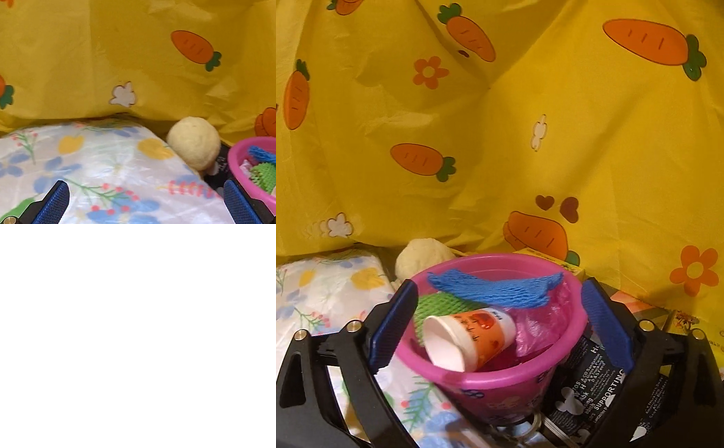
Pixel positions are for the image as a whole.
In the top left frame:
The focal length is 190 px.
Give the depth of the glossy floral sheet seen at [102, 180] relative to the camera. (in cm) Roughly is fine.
Its depth is about 31 cm.
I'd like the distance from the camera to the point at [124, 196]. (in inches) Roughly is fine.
That's 11 in.
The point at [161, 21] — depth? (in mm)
About 465 mm.
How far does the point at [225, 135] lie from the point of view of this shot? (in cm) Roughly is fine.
60 cm or so.
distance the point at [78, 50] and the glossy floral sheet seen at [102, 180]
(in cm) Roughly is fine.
Approximately 25 cm.
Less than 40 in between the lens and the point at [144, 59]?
yes
